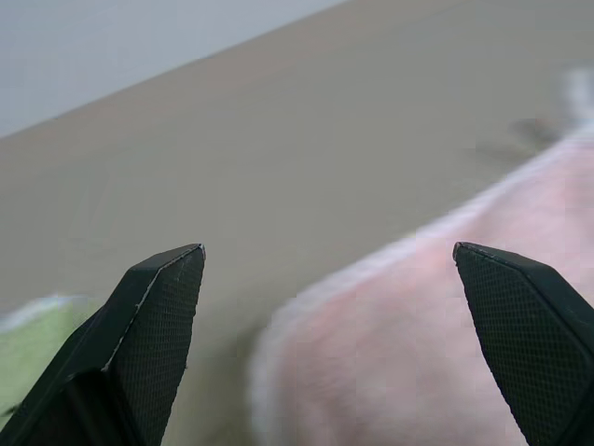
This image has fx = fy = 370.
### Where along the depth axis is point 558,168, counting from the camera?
19.9 centimeters

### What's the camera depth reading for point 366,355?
15.4 centimeters

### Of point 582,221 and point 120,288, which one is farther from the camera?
Point 582,221

